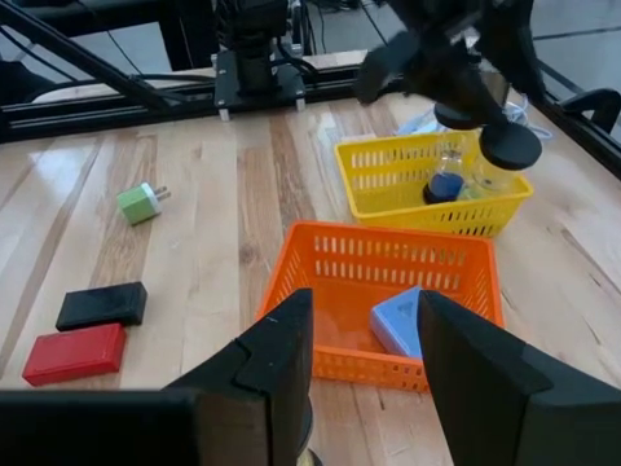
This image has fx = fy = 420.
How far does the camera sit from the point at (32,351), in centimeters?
31.4cm, roughly.

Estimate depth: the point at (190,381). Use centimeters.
Roughly 6.1cm.

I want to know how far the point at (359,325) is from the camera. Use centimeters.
Close to 32.6cm.

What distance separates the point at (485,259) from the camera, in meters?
About 0.298m.

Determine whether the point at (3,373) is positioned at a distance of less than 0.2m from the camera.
nope

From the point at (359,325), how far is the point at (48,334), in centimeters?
I'd say 23.7cm.

